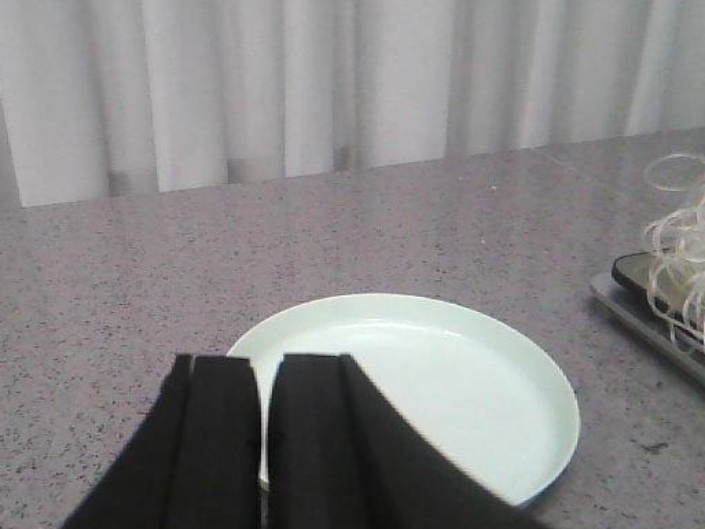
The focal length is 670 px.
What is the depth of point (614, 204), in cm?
61.5
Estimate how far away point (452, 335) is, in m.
0.420
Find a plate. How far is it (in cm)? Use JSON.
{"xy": [487, 396], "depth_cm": 37.2}
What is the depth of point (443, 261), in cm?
52.8
